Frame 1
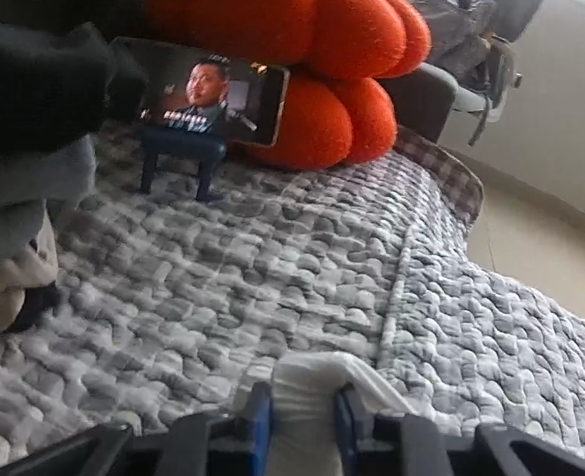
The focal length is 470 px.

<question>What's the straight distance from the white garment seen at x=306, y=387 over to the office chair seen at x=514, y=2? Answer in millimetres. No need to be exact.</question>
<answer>1767 mm.</answer>
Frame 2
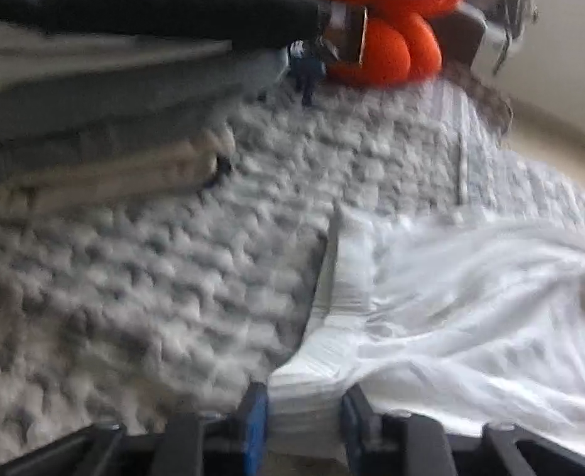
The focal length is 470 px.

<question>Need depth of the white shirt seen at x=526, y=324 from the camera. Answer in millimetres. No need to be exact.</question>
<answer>250 mm.</answer>
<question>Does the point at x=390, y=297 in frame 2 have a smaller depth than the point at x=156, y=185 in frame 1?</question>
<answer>Yes.</answer>
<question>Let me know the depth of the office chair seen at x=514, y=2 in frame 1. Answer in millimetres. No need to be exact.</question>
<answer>1419 mm.</answer>
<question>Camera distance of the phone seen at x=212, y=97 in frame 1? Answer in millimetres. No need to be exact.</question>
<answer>397 mm.</answer>
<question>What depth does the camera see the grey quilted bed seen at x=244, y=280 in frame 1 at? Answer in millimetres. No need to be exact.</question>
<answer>327 mm.</answer>
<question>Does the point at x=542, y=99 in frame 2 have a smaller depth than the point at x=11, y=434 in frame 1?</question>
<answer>No.</answer>
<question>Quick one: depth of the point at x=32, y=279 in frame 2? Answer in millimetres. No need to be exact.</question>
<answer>250 mm.</answer>
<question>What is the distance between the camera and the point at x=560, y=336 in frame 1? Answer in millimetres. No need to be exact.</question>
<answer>336 mm.</answer>
